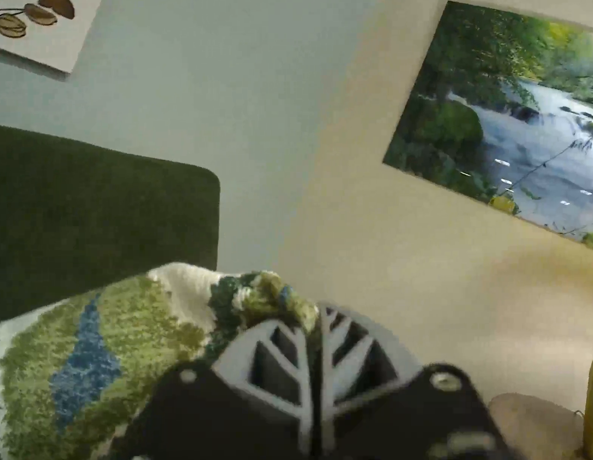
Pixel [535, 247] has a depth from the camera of 1.32m.
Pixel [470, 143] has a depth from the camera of 1.45m.
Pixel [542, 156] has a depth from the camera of 1.30m.
